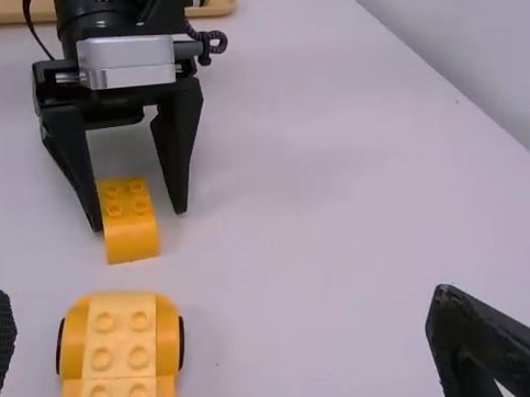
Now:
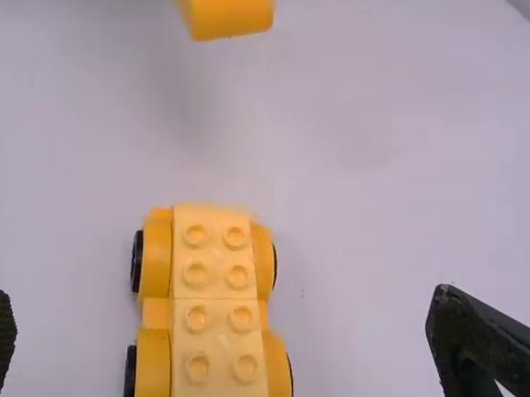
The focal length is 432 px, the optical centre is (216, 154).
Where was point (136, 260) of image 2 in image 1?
[58, 345]
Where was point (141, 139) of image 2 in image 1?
[79, 230]
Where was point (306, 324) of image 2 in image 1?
[218, 394]
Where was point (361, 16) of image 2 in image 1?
[292, 97]
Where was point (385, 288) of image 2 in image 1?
[295, 355]
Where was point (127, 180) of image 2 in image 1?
[65, 269]
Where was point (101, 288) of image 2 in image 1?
[33, 372]
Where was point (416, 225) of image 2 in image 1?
[329, 292]
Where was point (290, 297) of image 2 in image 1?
[205, 369]
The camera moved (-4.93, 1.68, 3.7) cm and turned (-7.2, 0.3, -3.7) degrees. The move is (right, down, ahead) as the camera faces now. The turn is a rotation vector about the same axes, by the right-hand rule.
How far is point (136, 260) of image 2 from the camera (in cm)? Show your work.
Match in image 1: (58, 345)
Lens distortion: small
With the camera's turn undone = (58, 345) rotated by (7.2, -0.3, 3.7) degrees = (53, 274)
Disparity in x = 53 − 136 = -83 px
Pixels from centre = 53 − 216 = -163 px
Depth = (focal length × move right − pixels from centre × move ahead) / disparity = (432 × (-4.93) − (-163) × 3.7) / (-83) = (-2129.76 − (-603.1)) / (-83) = -1526.66 / (-83) = 18.4 cm
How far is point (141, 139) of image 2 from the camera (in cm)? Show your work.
Match in image 1: (79, 230)
Lens distortion: small
With the camera's turn undone = (79, 230) rotated by (7.2, -0.3, 3.7) degrees = (75, 166)
Disparity in x = 75 − 141 = -66 px
Pixels from centre = 75 − 216 = -141 px
Depth = (focal length × move right − pixels from centre × move ahead) / disparity = (432 × (-4.93) − (-141) × 3.7) / (-66) = (-2129.76 − (-521.7)) / (-66) = -1608.06 / (-66) = 24.4 cm
